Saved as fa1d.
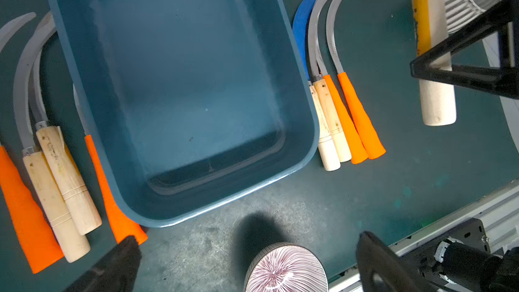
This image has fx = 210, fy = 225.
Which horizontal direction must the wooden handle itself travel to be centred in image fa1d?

right

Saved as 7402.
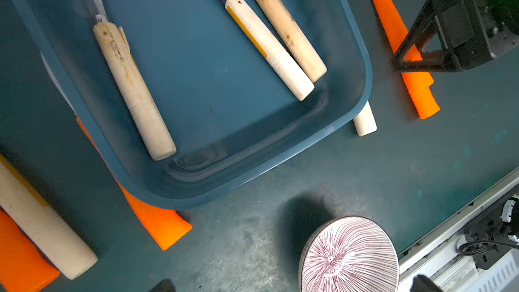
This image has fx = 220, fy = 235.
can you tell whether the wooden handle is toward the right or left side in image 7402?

left

